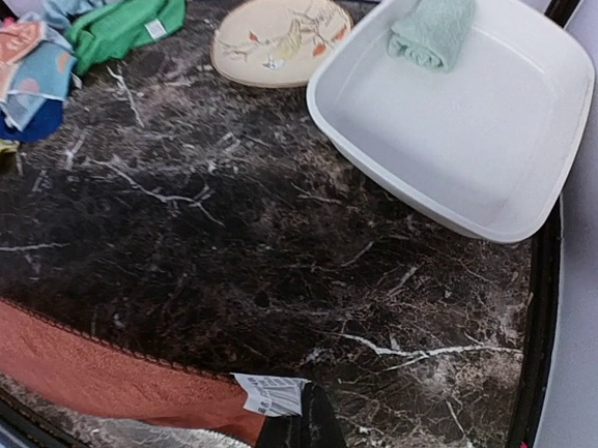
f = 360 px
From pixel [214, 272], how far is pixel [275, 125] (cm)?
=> The distance of pixel [214, 272] from pixel [275, 125] is about 19.0 centimetres.
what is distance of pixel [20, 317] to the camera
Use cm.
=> The camera is separated from pixel [20, 317] by 16.3 centimetres.
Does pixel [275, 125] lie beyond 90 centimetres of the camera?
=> no
